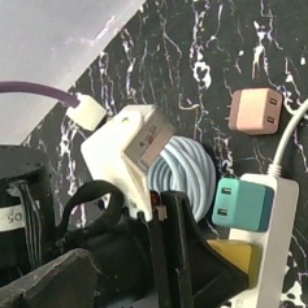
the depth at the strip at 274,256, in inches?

17.2 inches, roughly.

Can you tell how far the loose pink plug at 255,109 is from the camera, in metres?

0.482 metres, roughly.

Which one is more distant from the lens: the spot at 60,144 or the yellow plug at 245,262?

The spot at 60,144 lies farther out.

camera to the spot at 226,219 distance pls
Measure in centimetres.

Maybe 41.3 centimetres.

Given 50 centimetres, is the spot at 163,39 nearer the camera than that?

No.

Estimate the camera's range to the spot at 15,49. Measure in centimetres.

I'd say 84.5 centimetres.

